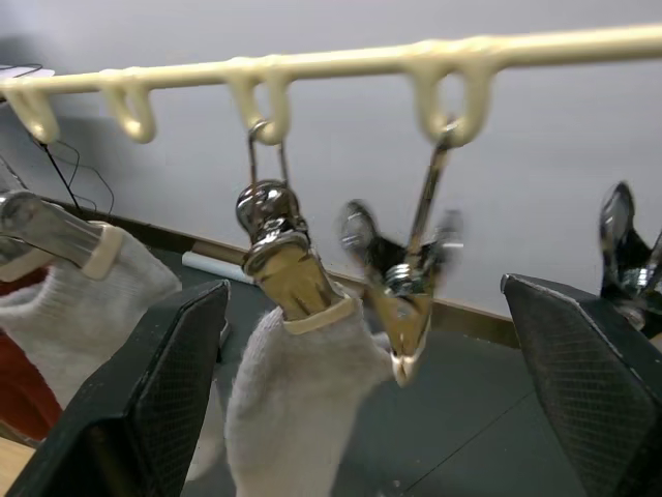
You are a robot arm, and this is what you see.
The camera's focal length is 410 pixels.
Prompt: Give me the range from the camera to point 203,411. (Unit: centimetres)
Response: 8.8 centimeters

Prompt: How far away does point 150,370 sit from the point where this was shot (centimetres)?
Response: 6.5 centimeters

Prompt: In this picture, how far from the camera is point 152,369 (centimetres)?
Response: 6.6 centimeters

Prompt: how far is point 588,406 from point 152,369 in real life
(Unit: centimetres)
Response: 7.7 centimeters

